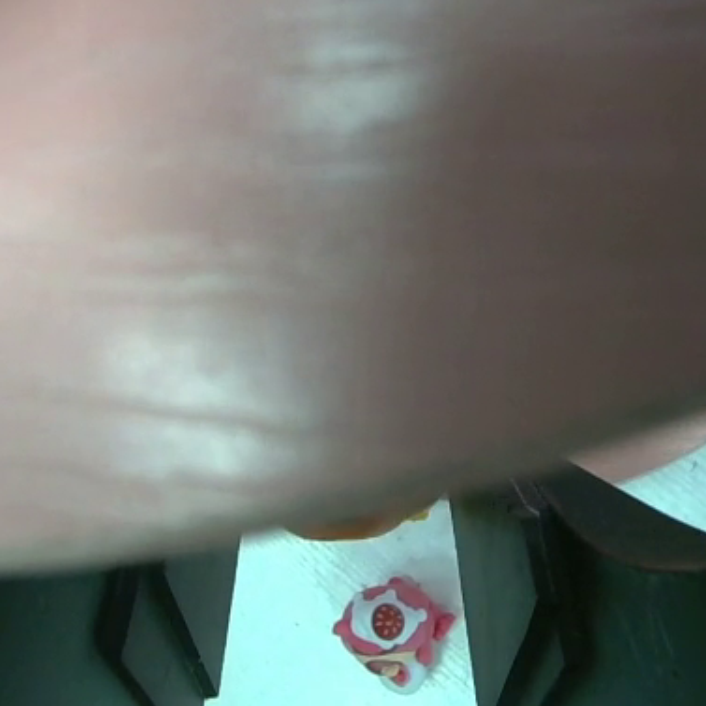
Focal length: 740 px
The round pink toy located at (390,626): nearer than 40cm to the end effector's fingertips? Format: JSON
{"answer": true}
